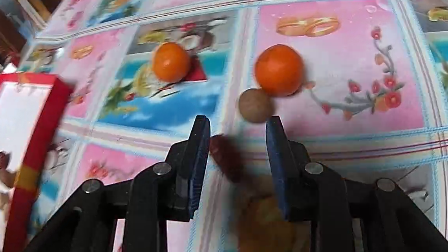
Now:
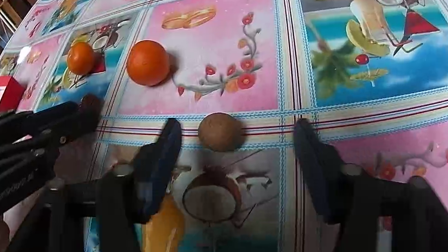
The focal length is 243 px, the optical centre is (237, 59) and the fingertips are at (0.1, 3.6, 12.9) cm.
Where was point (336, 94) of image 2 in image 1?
out of view
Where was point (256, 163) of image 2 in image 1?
[416, 179]
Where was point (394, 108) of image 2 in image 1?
out of view
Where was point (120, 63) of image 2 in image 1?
[228, 71]
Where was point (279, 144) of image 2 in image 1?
[430, 159]
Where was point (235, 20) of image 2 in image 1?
[364, 34]
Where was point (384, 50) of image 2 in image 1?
out of view
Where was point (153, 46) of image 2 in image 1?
[290, 54]
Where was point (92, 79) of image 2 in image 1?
[188, 89]
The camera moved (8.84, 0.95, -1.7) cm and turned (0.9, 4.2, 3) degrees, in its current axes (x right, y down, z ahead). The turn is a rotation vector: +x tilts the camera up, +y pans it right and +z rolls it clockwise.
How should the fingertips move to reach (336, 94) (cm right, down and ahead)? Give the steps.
Match in image 1: out of view, so can't triangulate
Depth: about 13.4 cm
Right of the camera: about 5.9 cm
Down from the camera: about 2.1 cm
Offset = (right, down, depth) - fingertips = (5.9, 2.1, 13.4) - (0.1, 3.6, 12.9) = (5.8, -1.5, 0.5) cm
Would closing now pinch that exact spot? no
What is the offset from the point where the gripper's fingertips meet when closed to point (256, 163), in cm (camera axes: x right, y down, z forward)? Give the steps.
Match in image 1: (416, 179)
Lens distortion: too large to triangulate
Depth: about 12.1 cm
Right of the camera: about 1.0 cm
Down from the camera: about 5.6 cm
Offset = (right, down, depth) - fingertips = (1.0, 5.6, 12.1) - (0.1, 3.6, 12.9) = (0.9, 2.0, -0.8) cm
Would closing now pinch that exact spot? maybe
